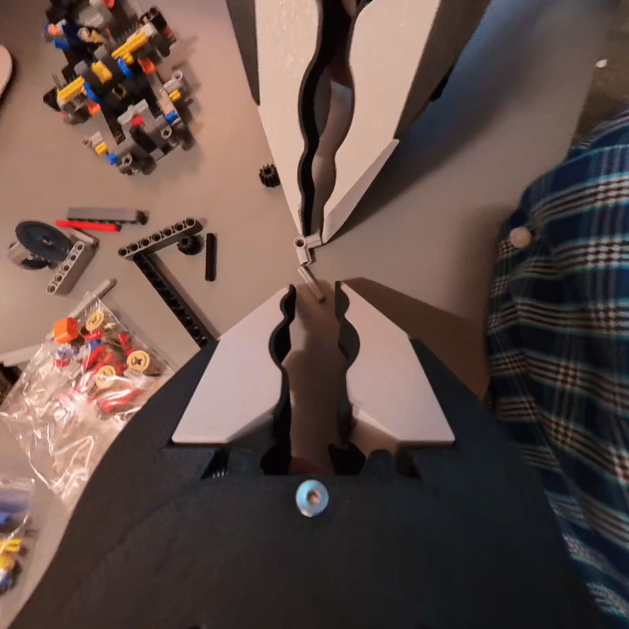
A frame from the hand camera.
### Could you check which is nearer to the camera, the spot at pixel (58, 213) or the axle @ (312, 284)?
The axle @ (312, 284)

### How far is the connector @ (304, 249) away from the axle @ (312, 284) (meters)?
0.021 meters

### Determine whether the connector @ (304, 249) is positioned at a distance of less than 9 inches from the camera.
Yes

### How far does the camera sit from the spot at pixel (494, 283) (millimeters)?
140 millimeters

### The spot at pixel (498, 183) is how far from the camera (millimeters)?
152 millimeters

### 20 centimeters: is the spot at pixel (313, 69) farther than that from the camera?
No

